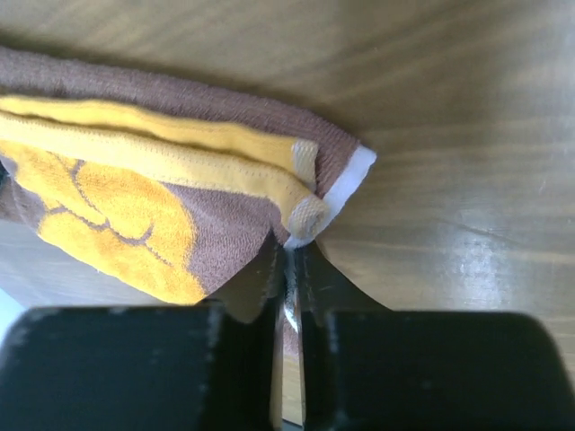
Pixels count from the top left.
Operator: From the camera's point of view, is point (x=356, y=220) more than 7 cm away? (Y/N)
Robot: Y
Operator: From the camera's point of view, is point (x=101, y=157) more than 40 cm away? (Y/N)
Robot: N
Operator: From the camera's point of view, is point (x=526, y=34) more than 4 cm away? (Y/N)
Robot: Y
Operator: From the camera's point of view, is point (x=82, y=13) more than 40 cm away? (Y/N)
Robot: N
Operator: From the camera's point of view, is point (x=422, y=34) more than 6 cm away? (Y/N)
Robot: Y
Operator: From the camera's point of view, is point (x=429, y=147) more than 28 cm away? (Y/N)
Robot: N
